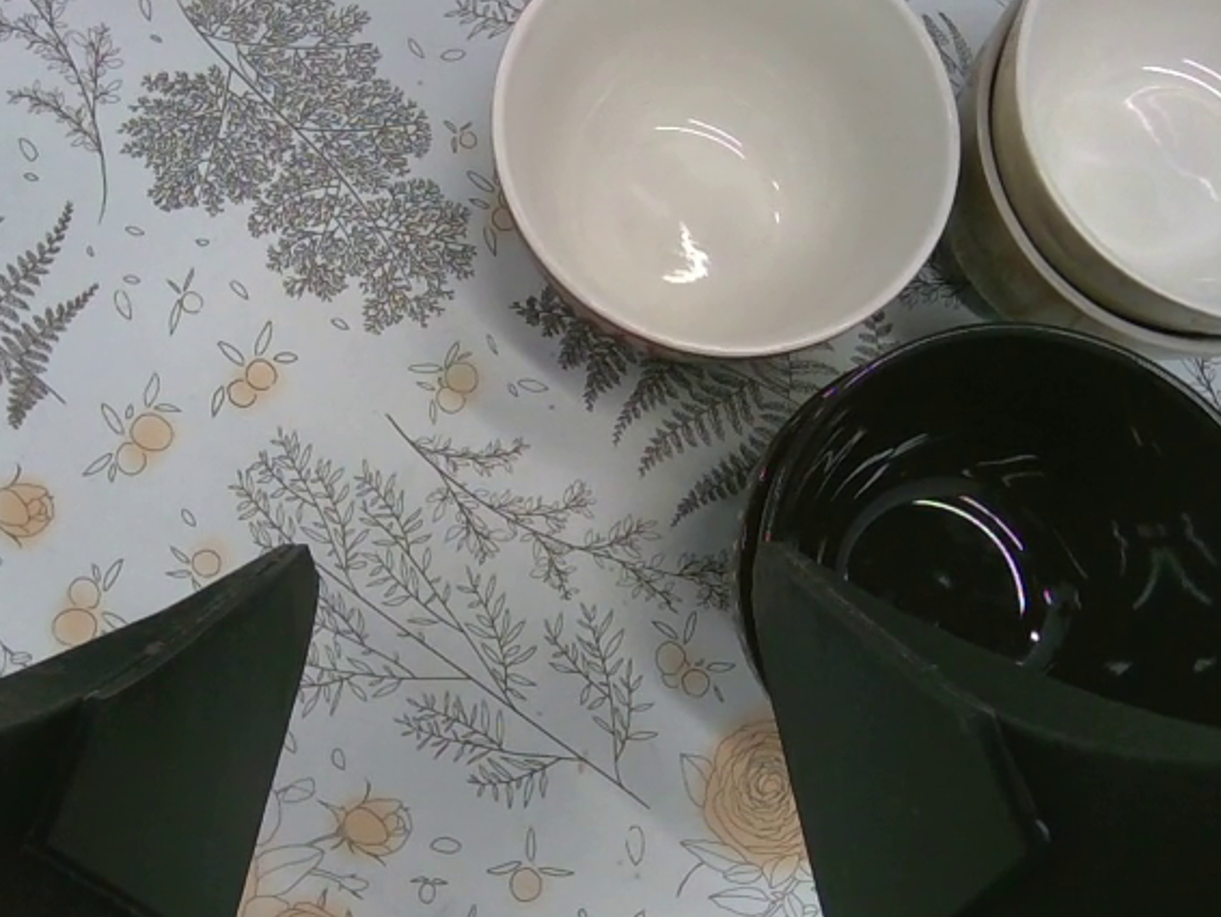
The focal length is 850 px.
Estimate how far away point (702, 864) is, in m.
0.244
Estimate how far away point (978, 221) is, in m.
0.221
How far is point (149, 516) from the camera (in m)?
0.250
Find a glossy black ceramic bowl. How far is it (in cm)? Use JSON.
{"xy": [1017, 484], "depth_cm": 21.6}
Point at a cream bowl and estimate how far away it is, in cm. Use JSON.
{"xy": [723, 113], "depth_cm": 26.7}
